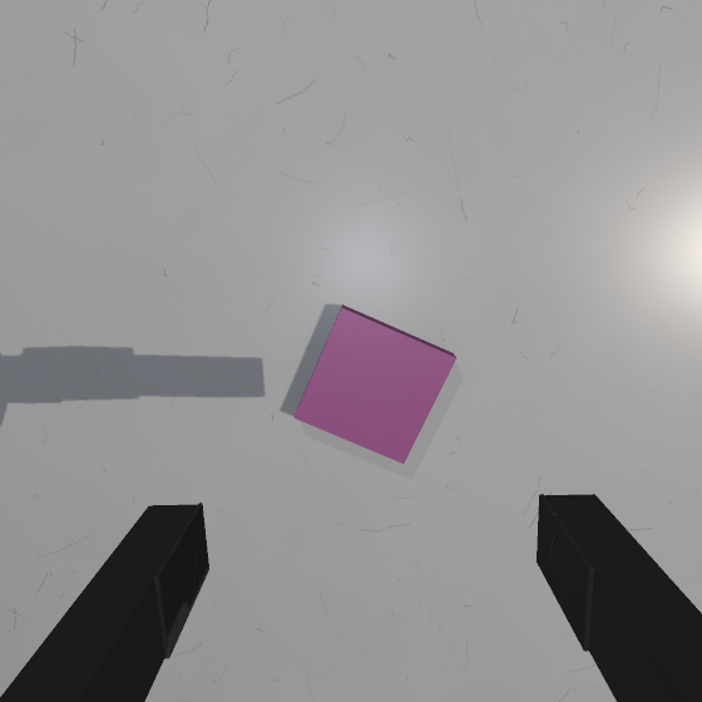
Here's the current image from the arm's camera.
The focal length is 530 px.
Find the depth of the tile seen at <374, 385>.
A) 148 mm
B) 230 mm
B
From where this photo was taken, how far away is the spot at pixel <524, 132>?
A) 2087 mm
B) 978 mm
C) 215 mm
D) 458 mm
C
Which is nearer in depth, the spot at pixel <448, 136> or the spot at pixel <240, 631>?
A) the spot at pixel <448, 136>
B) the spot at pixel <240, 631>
A
